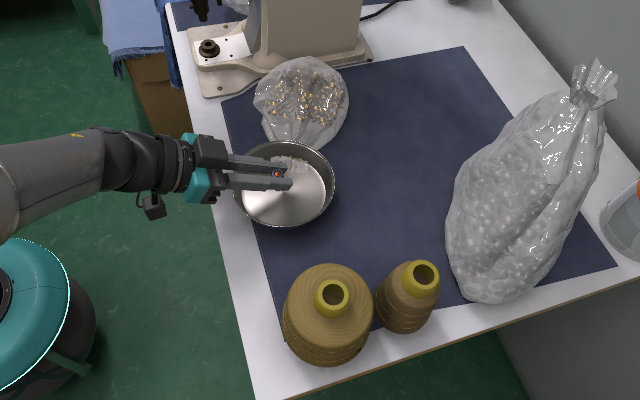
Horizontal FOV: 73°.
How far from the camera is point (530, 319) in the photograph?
115.7 centimetres

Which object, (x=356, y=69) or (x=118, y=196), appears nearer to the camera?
(x=356, y=69)

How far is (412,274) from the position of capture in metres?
0.471

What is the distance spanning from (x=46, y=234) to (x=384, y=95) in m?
1.234

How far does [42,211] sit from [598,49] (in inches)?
34.94

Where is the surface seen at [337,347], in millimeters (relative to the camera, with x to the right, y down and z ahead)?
(19, 159, 465)

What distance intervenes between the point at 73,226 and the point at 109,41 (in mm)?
614

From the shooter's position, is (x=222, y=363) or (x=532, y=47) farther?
(x=222, y=363)

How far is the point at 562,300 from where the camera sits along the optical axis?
603mm

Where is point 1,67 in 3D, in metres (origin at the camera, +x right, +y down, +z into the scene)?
(-1.311, -0.545, 1.772)

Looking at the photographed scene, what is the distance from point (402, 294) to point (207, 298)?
3.225ft

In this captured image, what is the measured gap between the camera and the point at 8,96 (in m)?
1.697

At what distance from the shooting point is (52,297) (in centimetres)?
94.2

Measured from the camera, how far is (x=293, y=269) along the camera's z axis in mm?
600

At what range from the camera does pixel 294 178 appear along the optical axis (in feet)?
2.175

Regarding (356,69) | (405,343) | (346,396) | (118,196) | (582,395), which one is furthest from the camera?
(118,196)

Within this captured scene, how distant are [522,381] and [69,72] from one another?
2.014 meters

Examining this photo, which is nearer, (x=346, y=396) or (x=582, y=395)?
(x=582, y=395)

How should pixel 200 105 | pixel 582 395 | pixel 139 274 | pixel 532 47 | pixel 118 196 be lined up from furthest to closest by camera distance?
pixel 118 196 → pixel 139 274 → pixel 582 395 → pixel 532 47 → pixel 200 105

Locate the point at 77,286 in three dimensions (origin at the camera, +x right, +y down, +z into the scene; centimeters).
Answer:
(-63.6, 22.7, 112.8)

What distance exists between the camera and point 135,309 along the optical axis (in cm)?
130.8

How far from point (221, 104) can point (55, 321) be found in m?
0.619

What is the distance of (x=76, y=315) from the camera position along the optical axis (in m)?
1.064
